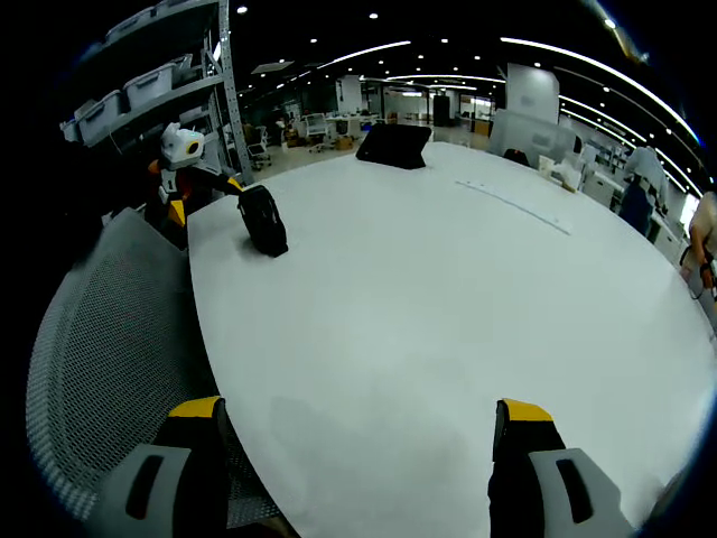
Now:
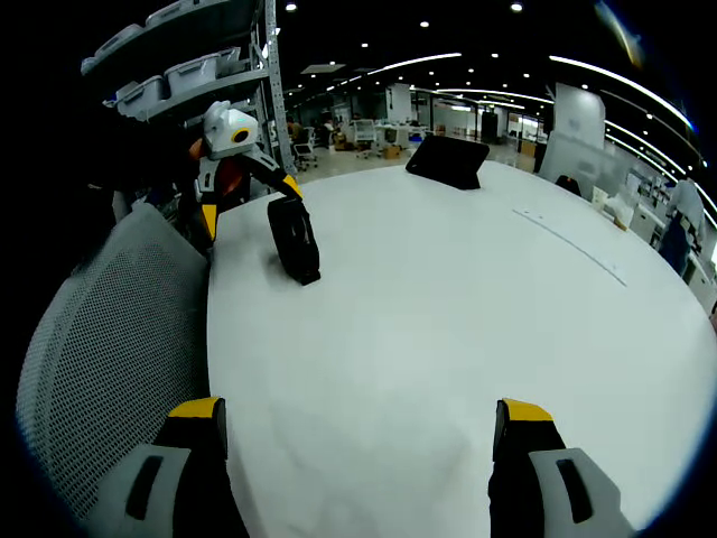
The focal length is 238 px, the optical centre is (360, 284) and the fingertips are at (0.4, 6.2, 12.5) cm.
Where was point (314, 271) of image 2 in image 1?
[283, 244]
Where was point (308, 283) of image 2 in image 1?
[279, 255]
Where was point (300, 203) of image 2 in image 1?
[266, 190]
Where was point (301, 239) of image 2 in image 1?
[270, 219]
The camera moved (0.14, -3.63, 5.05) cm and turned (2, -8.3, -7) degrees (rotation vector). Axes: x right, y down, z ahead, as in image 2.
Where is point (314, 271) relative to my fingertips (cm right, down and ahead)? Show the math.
Same point in image 1: (283, 244)
Lens distortion: too large to triangulate
Estimated depth ≈ 27.7 cm
Right of the camera = (x - centre x) * depth / focal length = (314 - 360) * 27.7 / 238 = -5.4 cm
Down from the camera = (y - centre y) * depth / focal length = (271 - 284) * 27.7 / 238 = -1.5 cm
Offset = (right, down, depth) - fingertips = (-5.4, -1.5, 27.7) - (0.4, 6.2, 12.5) = (-5.8, -7.7, 15.2) cm
Would the fingertips close on that exact spot? no
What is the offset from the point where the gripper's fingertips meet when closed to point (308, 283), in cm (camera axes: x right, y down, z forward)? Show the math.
Same point in image 1: (279, 255)
Lens distortion: small
Without the rotation = (279, 255) rotated by (-2, 8.3, 7) degrees = (319, 257)
Parallax in y = 257 - 283 = -26 px
Pixels from centre = 257 - 284 = -27 px
Depth = (focal length * move down - pixels from centre * move ahead) / parallax = (238 * (-3.63) - (-27) * 5.05) / (-26) = (-863.94 - (-136.35)) / (-26) = -727.59 / (-26) = 28.0 cm
Right of the camera ≈ -6.3 cm
Down from the camera ≈ -0.2 cm
Offset = (right, down, depth) - fingertips = (-6.3, -0.2, 28.0) - (0.4, 6.2, 12.5) = (-6.7, -6.4, 15.5) cm
Would the fingertips close on that exact spot? no
